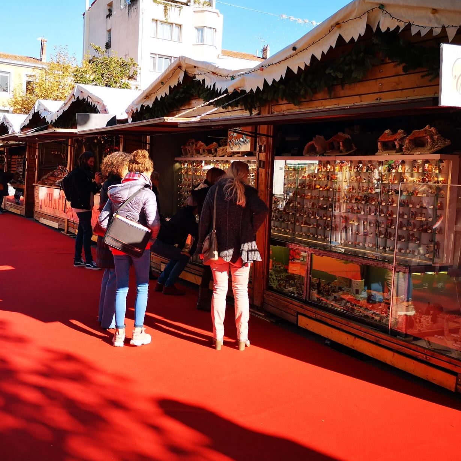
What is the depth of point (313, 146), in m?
6.297
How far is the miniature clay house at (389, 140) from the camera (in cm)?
564.5
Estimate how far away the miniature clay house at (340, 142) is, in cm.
616.4
